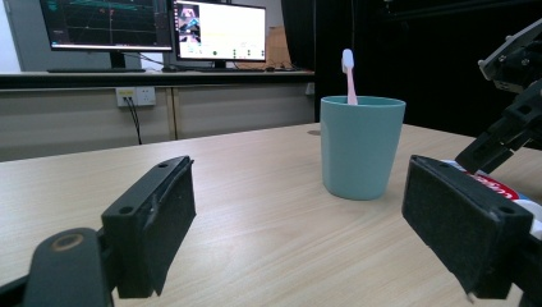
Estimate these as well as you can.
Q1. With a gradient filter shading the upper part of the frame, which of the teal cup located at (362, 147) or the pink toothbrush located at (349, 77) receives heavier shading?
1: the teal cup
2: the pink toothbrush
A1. 2

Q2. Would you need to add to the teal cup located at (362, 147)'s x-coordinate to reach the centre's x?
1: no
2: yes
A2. 1

